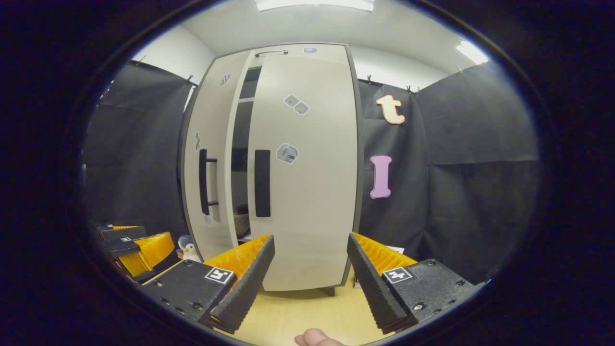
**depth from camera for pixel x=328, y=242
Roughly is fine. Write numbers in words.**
thirty-six centimetres

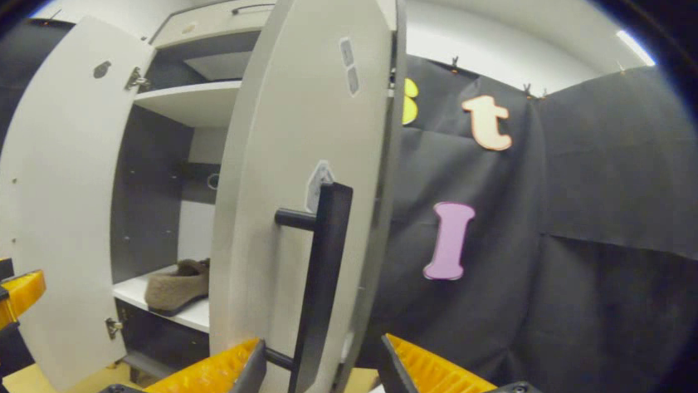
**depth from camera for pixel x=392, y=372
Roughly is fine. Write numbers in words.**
ten centimetres

